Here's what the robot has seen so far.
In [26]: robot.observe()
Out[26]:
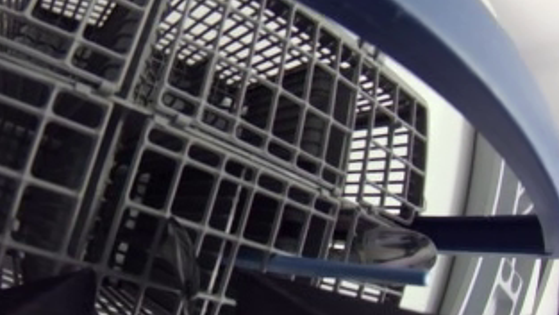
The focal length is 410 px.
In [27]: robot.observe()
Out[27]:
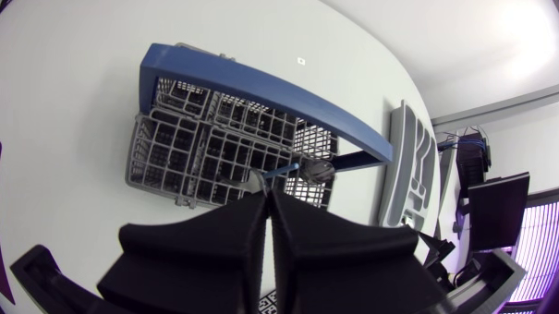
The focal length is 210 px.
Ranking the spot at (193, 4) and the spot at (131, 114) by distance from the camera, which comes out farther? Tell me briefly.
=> Farther: the spot at (193, 4)
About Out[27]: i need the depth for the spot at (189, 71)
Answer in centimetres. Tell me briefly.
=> 9.1 centimetres or so.
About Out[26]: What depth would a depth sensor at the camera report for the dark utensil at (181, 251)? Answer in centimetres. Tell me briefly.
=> I'd say 11.9 centimetres.
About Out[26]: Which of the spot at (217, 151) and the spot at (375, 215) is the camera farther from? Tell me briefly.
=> My answer is the spot at (375, 215).
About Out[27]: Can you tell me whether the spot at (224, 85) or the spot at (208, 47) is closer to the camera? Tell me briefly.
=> The spot at (224, 85).
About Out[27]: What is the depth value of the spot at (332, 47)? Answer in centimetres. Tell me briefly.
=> Around 46.3 centimetres.
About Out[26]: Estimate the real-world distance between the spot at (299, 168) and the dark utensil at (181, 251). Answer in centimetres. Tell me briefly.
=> 5.9 centimetres or so.
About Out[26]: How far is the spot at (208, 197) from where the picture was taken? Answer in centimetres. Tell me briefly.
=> Roughly 13.8 centimetres from the viewpoint.
